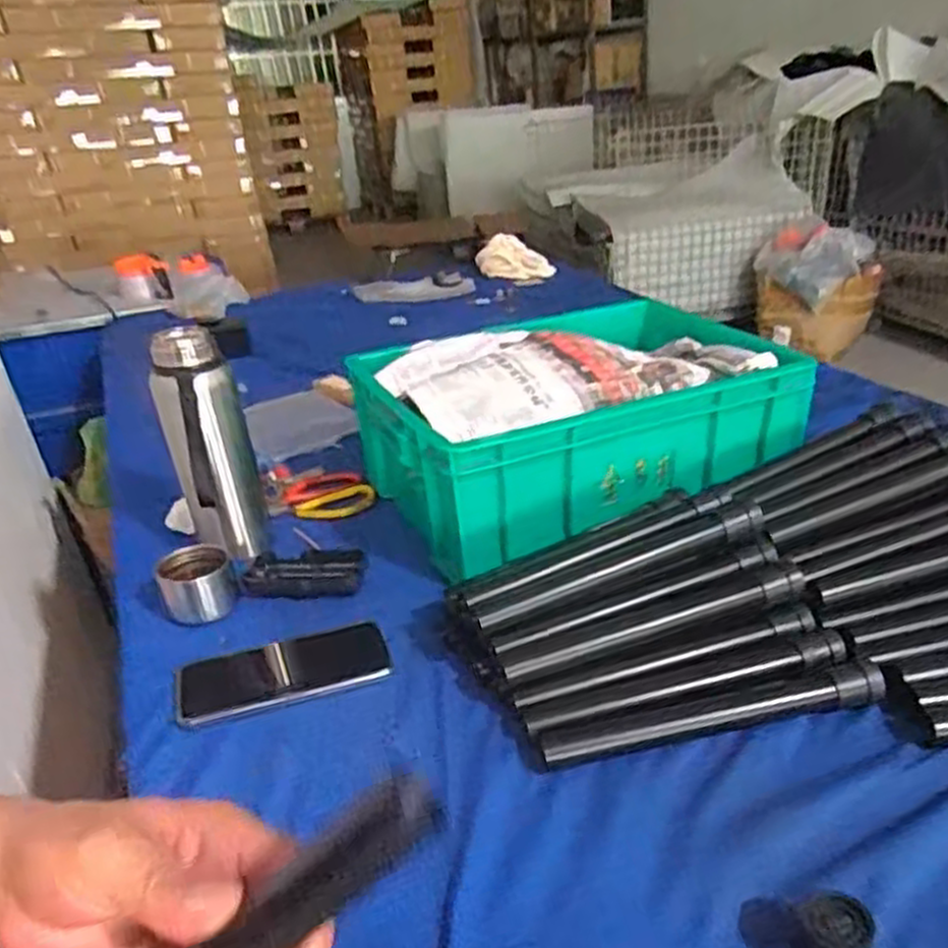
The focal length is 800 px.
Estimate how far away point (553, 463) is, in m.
0.787
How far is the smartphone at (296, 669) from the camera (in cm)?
63.8
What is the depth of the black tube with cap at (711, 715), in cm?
55.6
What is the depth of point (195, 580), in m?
0.693
